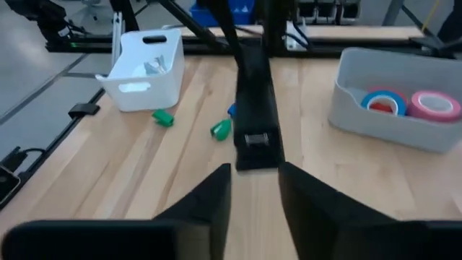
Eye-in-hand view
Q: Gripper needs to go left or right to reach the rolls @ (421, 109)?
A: Right.
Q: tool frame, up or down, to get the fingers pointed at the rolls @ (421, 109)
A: Down.
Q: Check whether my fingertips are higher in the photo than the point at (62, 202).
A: Yes.
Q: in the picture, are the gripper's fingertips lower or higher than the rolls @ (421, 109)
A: Lower.
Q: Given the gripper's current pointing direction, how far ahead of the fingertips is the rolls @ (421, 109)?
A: Around 0.237 m.
